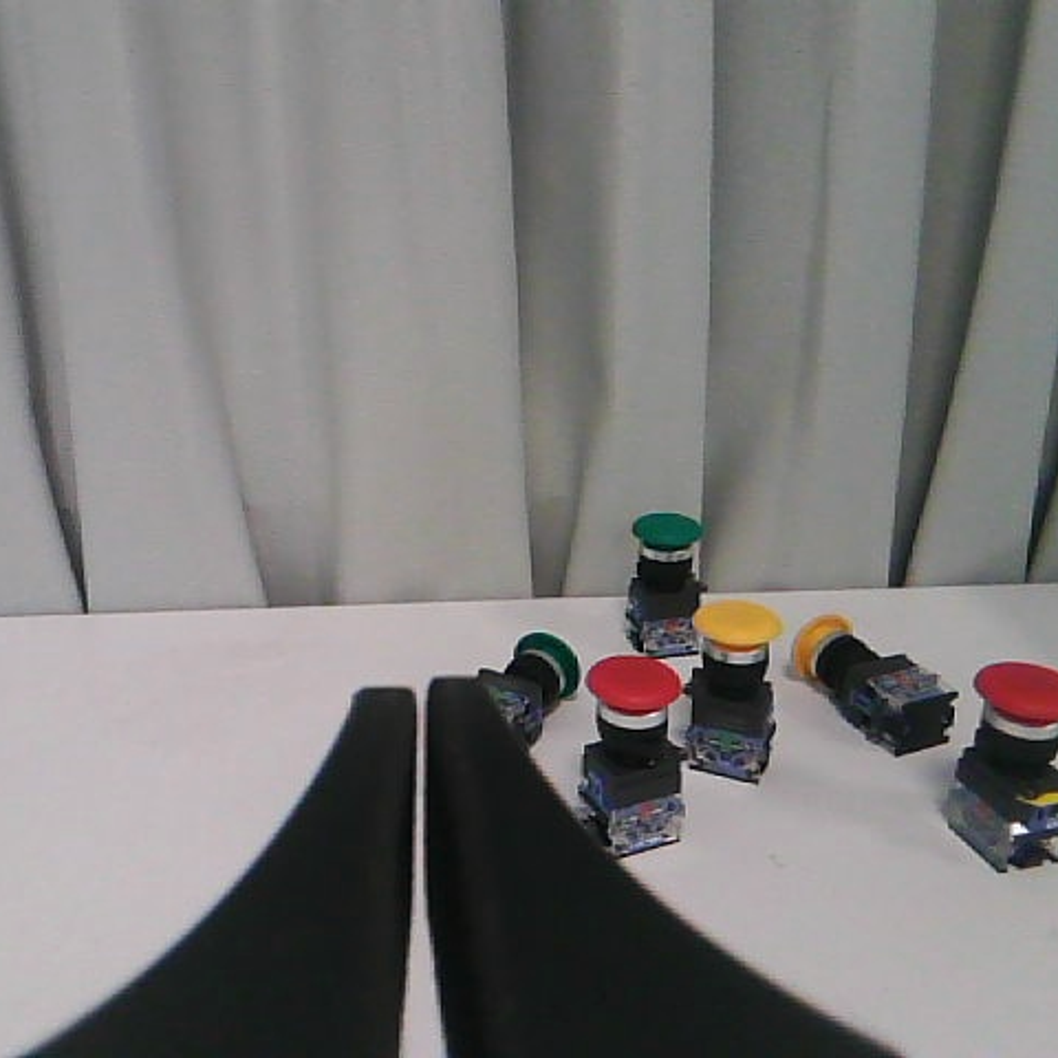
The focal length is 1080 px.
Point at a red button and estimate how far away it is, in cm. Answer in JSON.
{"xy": [631, 684], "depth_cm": 43.5}
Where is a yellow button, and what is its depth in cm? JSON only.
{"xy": [735, 622], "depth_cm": 47.8}
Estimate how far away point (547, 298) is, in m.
0.625
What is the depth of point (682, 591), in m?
0.593
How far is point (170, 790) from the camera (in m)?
0.501
